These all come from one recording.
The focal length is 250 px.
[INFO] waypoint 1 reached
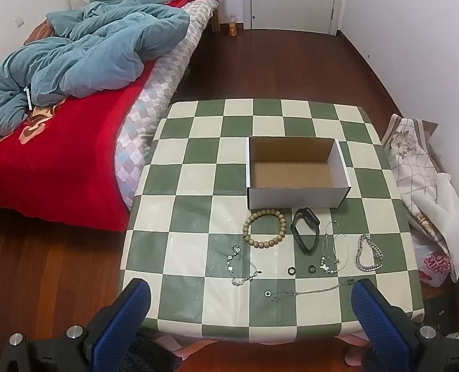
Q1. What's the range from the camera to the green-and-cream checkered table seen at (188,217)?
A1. 45.4 cm

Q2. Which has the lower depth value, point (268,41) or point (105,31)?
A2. point (105,31)

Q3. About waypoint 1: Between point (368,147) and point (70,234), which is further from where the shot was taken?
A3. point (70,234)

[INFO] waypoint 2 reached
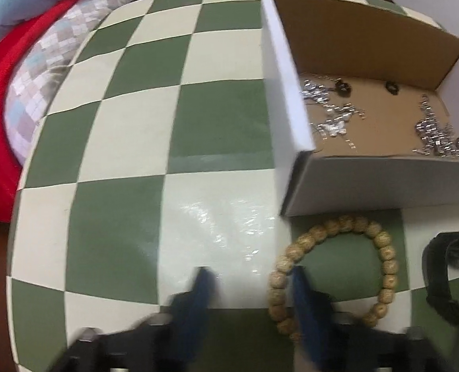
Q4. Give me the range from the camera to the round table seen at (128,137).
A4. 16.9 cm

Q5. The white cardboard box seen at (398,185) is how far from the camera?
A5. 9.0 cm

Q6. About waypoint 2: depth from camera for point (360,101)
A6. 16.0 cm

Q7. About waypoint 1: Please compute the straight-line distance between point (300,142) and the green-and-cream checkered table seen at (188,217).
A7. 26.2 cm

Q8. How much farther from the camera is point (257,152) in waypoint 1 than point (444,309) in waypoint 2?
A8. 40.8 cm

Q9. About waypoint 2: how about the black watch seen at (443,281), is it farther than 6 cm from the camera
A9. yes

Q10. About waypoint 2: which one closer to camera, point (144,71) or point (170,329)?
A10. point (170,329)

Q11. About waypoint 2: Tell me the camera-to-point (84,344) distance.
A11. 6.0 cm

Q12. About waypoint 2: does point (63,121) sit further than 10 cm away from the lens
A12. yes

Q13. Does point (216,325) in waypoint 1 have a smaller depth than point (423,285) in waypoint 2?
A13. no

